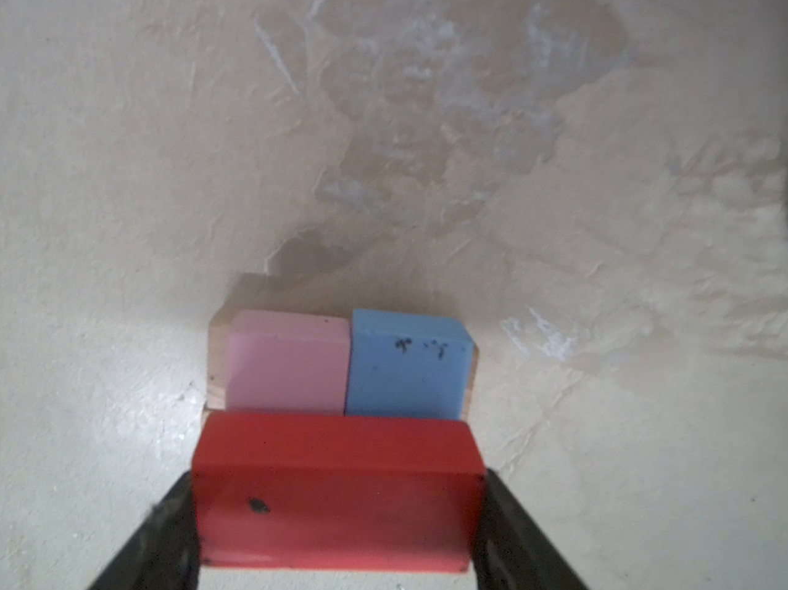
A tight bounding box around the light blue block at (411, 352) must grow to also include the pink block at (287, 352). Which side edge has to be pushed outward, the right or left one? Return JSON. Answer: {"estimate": "left"}
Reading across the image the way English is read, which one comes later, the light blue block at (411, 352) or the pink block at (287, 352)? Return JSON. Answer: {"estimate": "the light blue block"}
